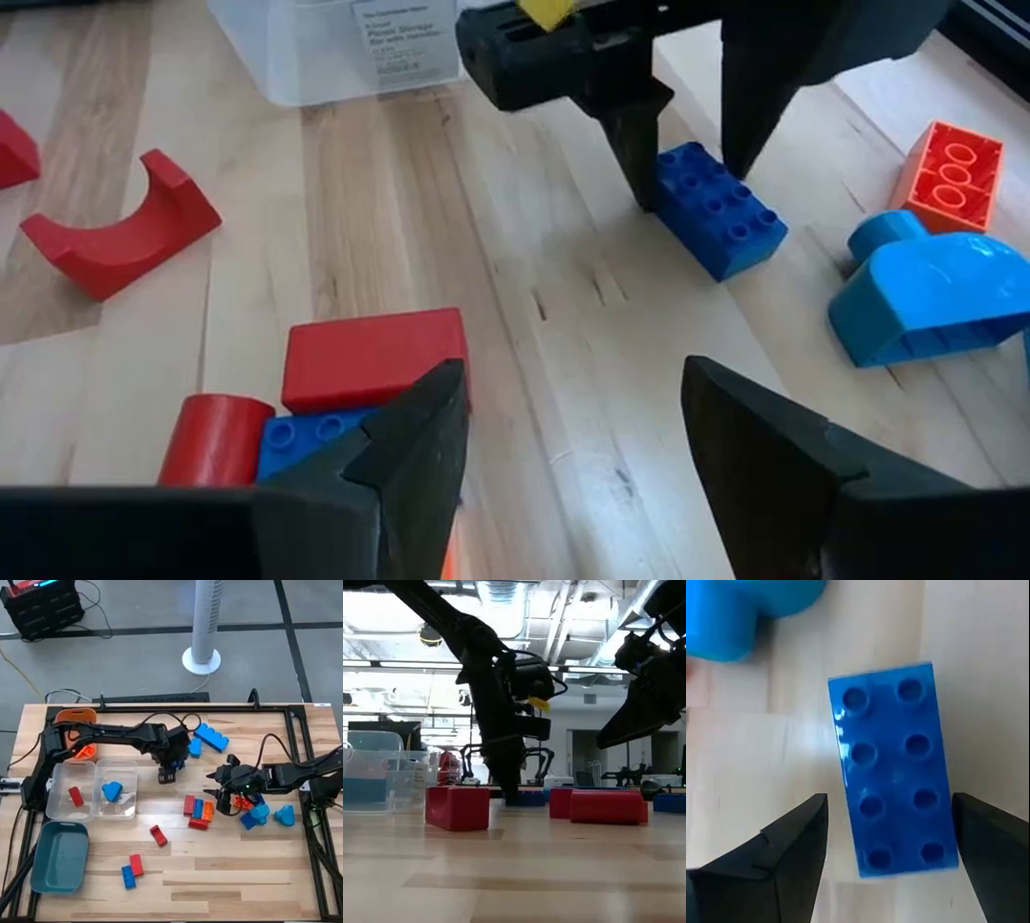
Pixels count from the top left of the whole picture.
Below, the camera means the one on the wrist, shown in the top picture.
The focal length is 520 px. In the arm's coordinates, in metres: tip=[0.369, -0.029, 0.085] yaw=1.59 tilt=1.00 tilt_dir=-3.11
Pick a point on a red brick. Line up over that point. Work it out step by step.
Red brick: at (374, 358)
Where the gripper would land: (559, 498)
Error right in the picture ≈ -0.062 m
Error up in the picture ≈ 0.037 m
Picture right, in the arm's axes = (cos(yaw), sin(yaw)) = (cos(1.59), sin(1.59)) = (-0.019, 1.000)
Picture up, in the arm's axes = (-sin(yaw), cos(yaw)) = (-1.000, -0.019)
Move = error right × picture right + error up × picture up = -0.062 × (-0.019, 1.000) + 0.037 × (-1.000, -0.019) = (-0.036, -0.063) m
Goal = tip + move = (0.369, -0.029) + (-0.036, -0.063) = (0.333, -0.092) m
Distance to move = √((-0.036)² + (-0.063)²) = 0.073 m
Lined up to begin with (within 0.02 m)? 0.073 ≥ 0.02, so no
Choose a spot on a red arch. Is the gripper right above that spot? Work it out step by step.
Red arch: at (121, 227)
Where the gripper would land: (559, 498)
Error right in the picture ≈ -0.192 m
Error up in the picture ≈ 0.111 m
Picture right, in the arm's axes = (cos(yaw), sin(yaw)) = (cos(1.59), sin(1.59)) = (-0.019, 1.000)
Picture up, in the arm's axes = (-sin(yaw), cos(yaw)) = (-1.000, -0.019)
Move = error right × picture right + error up × picture up = -0.192 × (-0.019, 1.000) + 0.111 × (-1.000, -0.019) = (-0.107, -0.194) m
Goal = tip + move = (0.369, -0.029) + (-0.107, -0.194) = (0.262, -0.223) m
Distance to move = √((-0.107)² + (-0.194)²) = 0.222 m
Lined up (within 0.02 m)? 0.222 ≥ 0.02, so no
